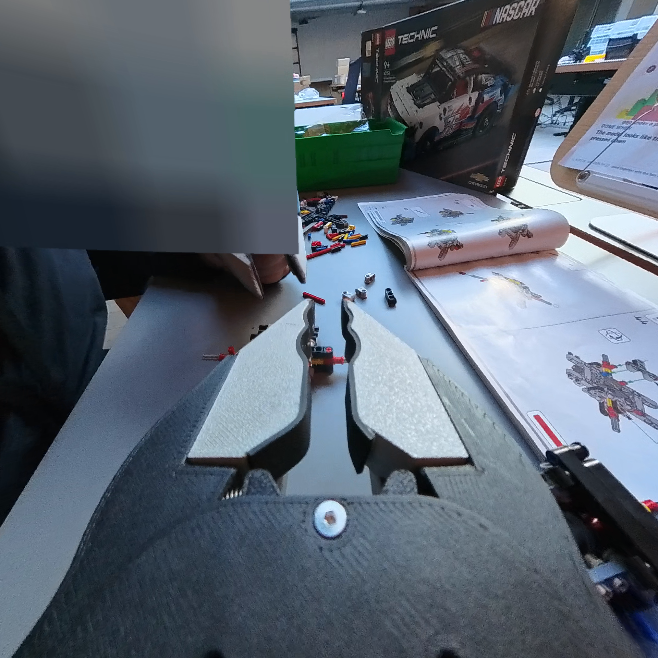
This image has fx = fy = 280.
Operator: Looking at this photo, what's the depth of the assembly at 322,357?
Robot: 8.8 in
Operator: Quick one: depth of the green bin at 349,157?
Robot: 22.6 in
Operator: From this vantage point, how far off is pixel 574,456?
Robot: 4.9 in
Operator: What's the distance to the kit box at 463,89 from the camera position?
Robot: 19.8 in
